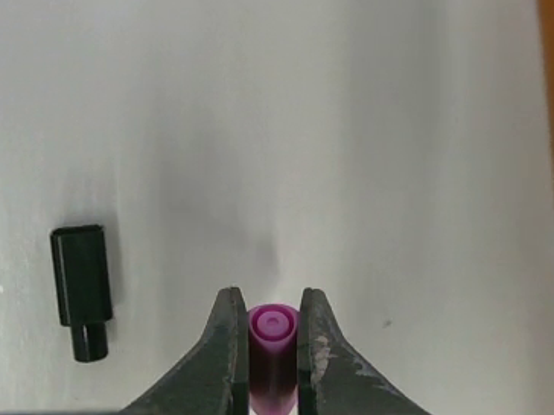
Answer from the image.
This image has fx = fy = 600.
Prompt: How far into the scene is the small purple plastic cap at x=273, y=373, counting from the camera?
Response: 5.0 in

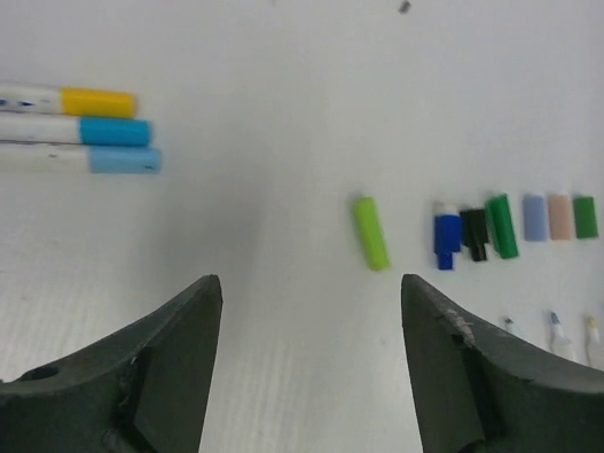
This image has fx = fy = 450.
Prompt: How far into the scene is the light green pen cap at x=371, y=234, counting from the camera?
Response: 9.7 in

